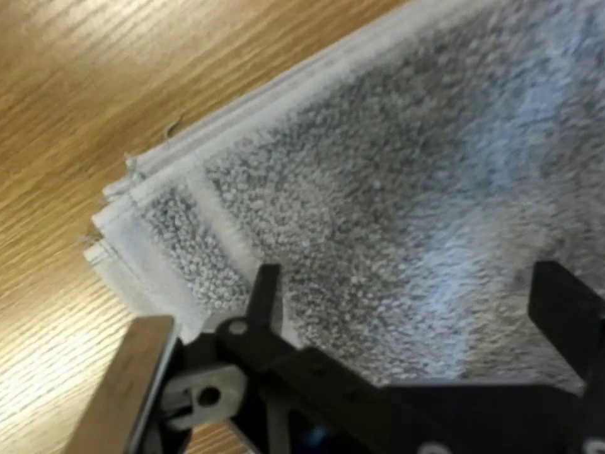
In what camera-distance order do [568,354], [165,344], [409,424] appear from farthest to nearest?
[568,354] > [165,344] > [409,424]

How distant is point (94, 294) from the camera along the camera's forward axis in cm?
19.1

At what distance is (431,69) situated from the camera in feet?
0.485

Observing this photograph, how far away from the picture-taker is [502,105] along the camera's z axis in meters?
0.150

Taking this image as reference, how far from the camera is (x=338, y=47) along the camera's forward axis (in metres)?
0.149

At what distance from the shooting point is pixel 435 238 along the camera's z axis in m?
0.168

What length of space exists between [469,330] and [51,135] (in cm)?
17.0

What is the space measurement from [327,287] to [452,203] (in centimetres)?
5.6

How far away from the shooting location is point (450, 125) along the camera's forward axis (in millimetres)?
154

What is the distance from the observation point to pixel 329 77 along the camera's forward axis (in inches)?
5.95

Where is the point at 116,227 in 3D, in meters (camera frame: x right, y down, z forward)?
(-0.068, 0.000, 0.175)

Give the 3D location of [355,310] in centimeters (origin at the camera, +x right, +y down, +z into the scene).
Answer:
(2.1, 3.3, 18.0)

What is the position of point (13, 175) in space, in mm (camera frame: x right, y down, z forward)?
(-103, -18, 174)

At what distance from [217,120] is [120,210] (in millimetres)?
50

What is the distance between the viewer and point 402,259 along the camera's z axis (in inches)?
6.75

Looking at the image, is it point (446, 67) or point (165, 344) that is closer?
point (165, 344)

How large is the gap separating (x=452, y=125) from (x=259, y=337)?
0.314 ft

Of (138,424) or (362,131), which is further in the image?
(362,131)

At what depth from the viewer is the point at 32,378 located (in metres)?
0.209

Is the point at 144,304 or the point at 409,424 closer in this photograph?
the point at 409,424

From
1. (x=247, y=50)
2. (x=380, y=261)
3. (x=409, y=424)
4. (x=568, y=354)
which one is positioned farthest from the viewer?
(x=380, y=261)

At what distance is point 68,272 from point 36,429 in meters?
0.088
